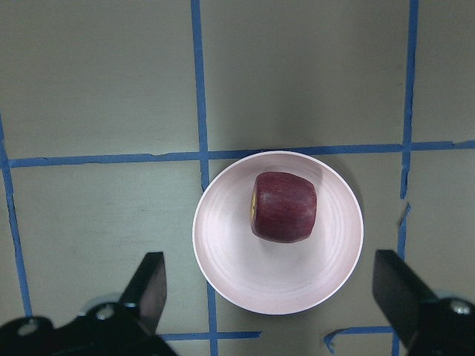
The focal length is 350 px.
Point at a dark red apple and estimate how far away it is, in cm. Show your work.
Pixel: (284, 196)
Opposite edges: (280, 242), (286, 172)
Apparent size = sqrt((286 - 280)^2 + (242 - 172)^2) = 70 px
True size: about 7.2 cm
Distance from the camera = focal length * true size / apparent size = 350 * 7.2 / 70 = 36.0 cm
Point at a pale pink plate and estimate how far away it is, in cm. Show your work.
Pixel: (266, 277)
Opposite edges: (193, 232), (362, 232)
Apparent size = 362 - 193 = 169 px
True size: about 19.6 cm
Distance from the camera = focal length * true size / apparent size = 350 * 19.6 / 169 = 40.6 cm
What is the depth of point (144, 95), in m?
0.400
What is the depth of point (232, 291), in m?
0.421
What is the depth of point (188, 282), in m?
0.443
